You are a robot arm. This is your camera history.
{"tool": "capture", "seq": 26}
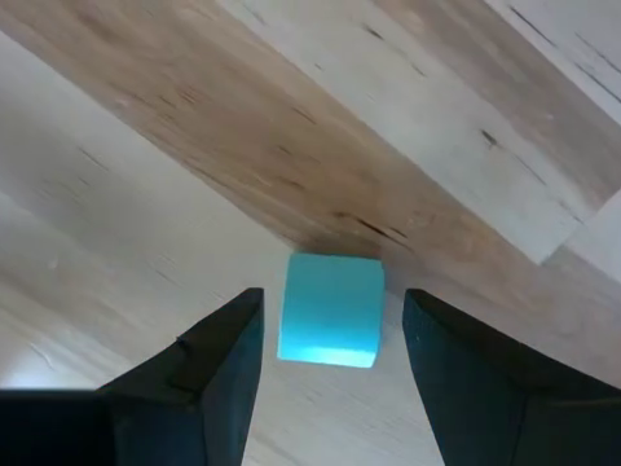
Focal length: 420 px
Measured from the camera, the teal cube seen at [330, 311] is 122 millimeters away.
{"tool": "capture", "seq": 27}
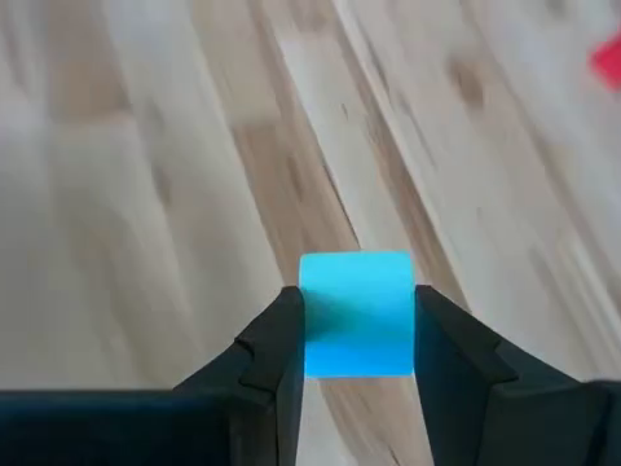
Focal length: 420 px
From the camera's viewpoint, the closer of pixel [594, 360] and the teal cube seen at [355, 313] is the teal cube seen at [355, 313].
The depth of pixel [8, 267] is 187 millimeters.
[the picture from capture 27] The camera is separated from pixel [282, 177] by 224 millimeters.
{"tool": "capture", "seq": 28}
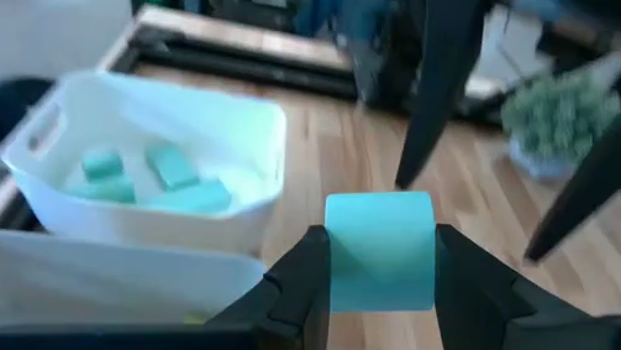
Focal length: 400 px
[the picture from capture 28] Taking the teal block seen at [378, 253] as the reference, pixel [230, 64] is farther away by 486 millimeters.
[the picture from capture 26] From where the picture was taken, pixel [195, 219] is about 135 millimeters away.
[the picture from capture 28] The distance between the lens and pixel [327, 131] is 544 millimeters.
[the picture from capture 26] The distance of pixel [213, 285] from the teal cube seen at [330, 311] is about 44 millimeters.
